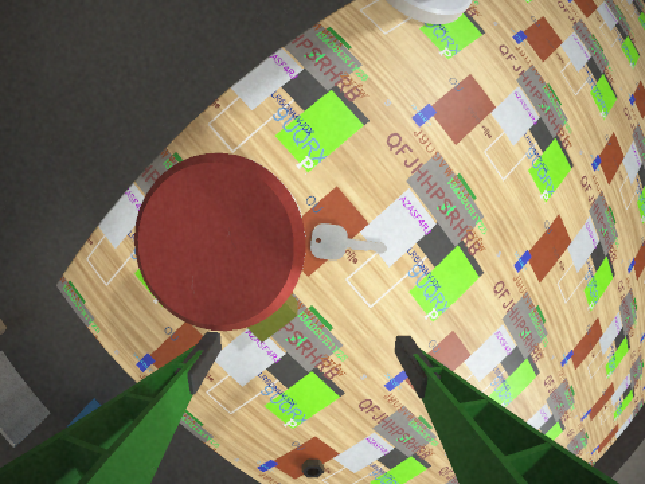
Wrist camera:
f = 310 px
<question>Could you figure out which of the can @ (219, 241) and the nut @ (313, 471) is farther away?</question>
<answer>The nut.</answer>
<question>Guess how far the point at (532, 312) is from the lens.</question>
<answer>~252 millimetres.</answer>
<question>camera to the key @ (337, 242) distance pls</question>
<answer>~225 millimetres.</answer>
